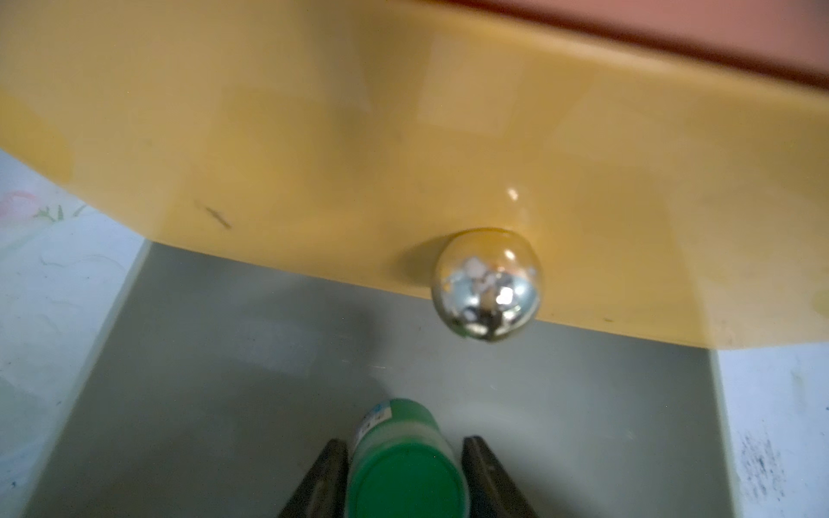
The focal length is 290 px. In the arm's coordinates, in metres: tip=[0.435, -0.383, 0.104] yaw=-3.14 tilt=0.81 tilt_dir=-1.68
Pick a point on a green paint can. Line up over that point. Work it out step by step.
Green paint can: pixel (407, 481)
Spot straight below the gripper: (405, 442)
Offset right in the picture ≈ -0.002 m
Offset up in the picture ≈ -0.006 m
Picture right, in the arm's axes = (cos(yaw), sin(yaw)) = (cos(-3.14), sin(-3.14)) = (-1.000, -0.002)
Picture up, in the arm's axes = (-sin(yaw), cos(yaw)) = (0.002, -1.000)
Move = offset right × picture right + offset up × picture up = -0.002 × (-1.000, -0.002) + (-0.006) × (0.002, -1.000) = (0.002, 0.006) m
New position = tip + move = (0.435, -0.383) + (0.002, 0.006) = (0.437, -0.377) m
Length of the move = √(0.002² + 0.006²) = 0.006 m
Lined up already (within 0.02 m)? 0.006 < 0.02, so yes
